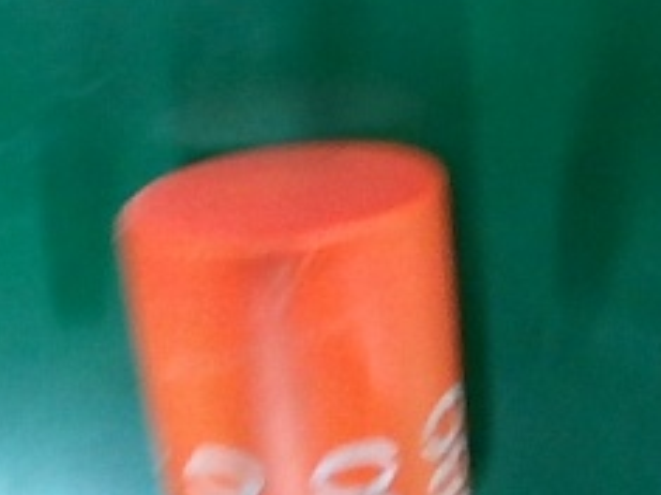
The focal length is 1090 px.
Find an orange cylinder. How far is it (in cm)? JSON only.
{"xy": [285, 268], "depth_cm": 14.1}
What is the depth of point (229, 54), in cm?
16.7
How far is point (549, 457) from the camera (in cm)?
18.8
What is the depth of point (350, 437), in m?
0.15
